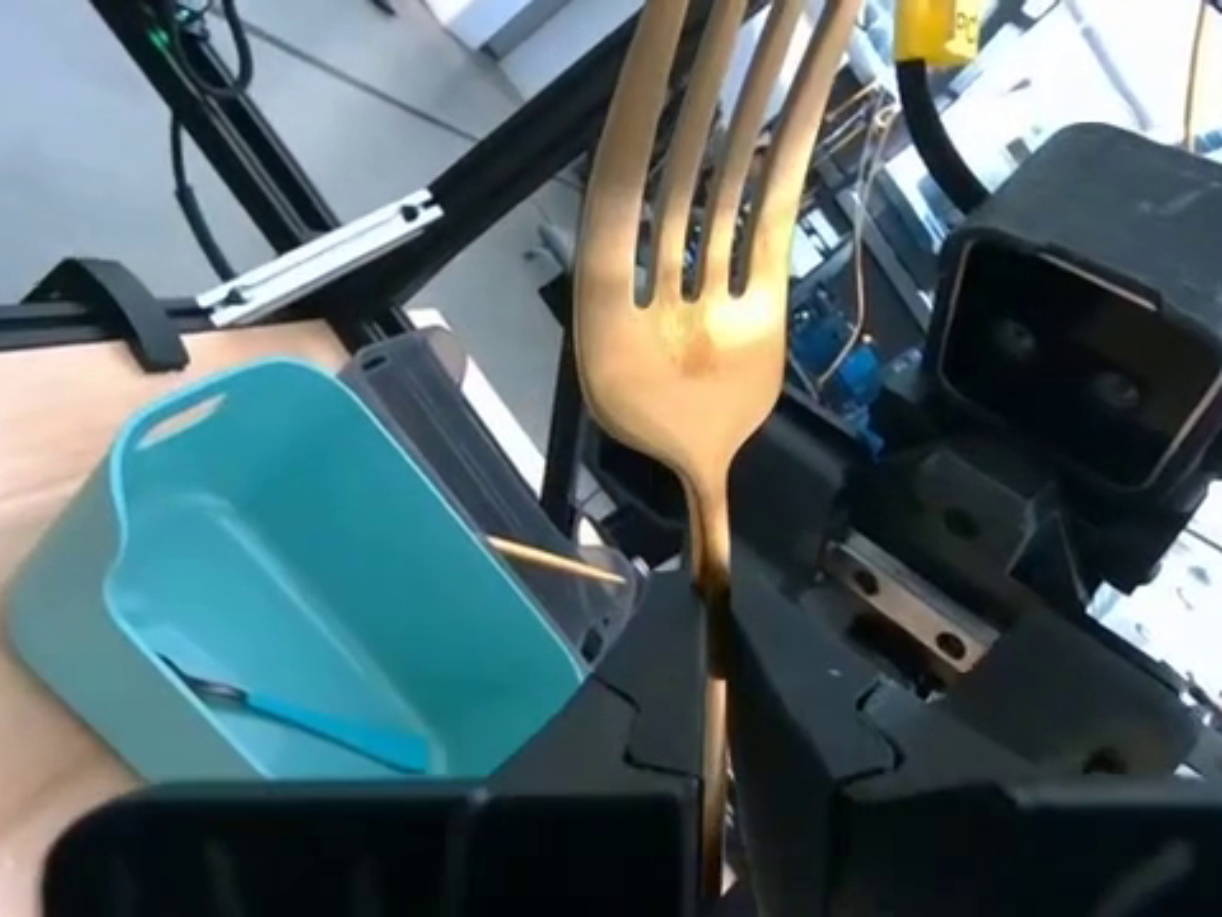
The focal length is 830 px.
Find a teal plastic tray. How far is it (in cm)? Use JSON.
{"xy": [260, 551], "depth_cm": 36.6}
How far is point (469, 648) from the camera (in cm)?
39.1
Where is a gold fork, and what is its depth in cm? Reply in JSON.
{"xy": [681, 352], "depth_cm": 10.5}
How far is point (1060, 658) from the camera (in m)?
0.135
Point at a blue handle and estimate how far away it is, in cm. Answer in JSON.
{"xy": [390, 747], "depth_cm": 36.2}
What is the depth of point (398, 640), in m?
0.390
